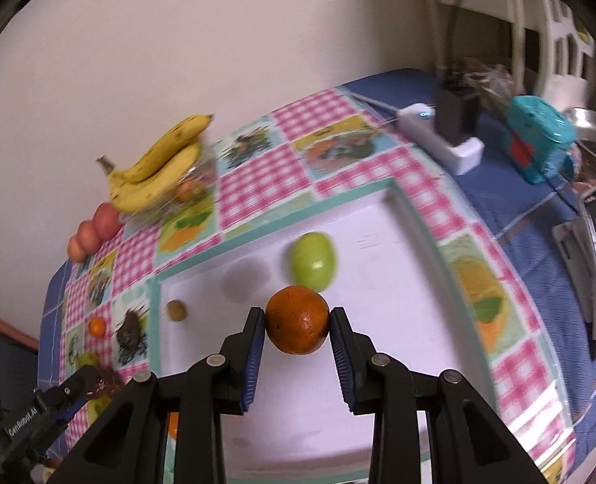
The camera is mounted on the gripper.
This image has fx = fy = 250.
the bananas at column 156, row 164 distance to camera	32cm.
front-most of pixel column 224, row 188, pixel column 341, row 412	Pixel column 341, row 412.
farther from viewpoint pixel column 249, row 235 vs the green fruit at column 315, row 261	Pixel column 249, row 235.
distance from camera to pixel column 146, row 234	36cm.
